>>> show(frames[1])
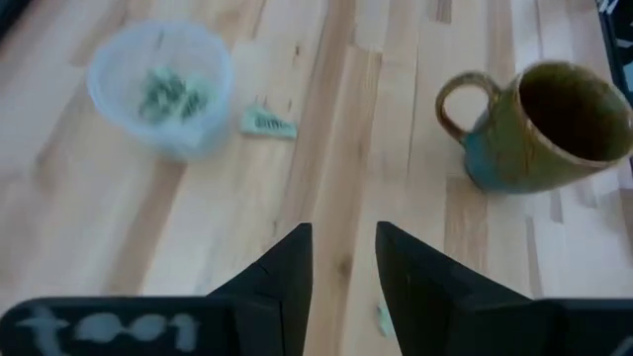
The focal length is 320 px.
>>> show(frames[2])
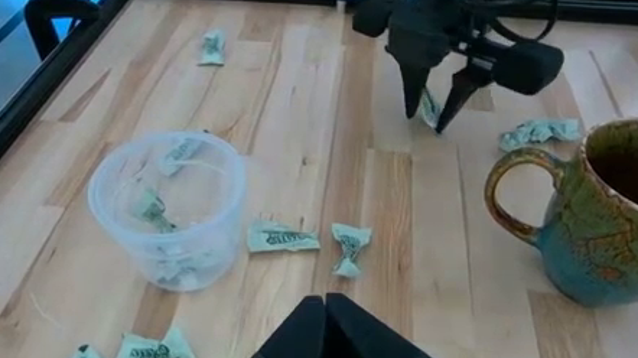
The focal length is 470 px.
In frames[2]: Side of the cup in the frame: left.
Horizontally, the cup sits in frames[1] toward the right.
